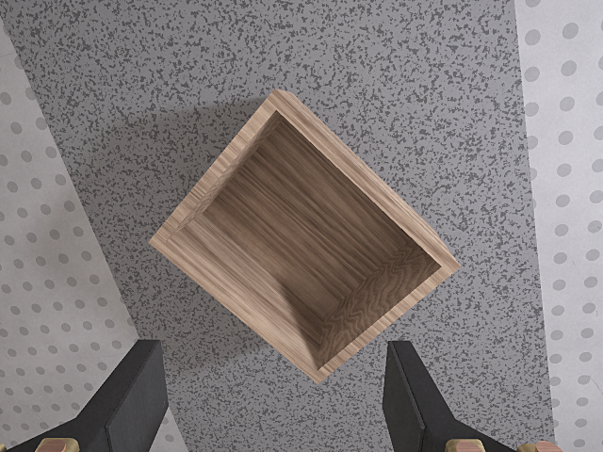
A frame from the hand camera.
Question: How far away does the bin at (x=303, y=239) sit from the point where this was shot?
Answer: 252 millimetres.

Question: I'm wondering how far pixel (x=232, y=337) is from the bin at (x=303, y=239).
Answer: 98 millimetres.

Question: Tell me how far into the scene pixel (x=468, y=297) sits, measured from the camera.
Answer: 256 millimetres.

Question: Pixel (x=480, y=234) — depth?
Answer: 242 millimetres.

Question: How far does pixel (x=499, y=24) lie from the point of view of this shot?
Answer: 206 millimetres.

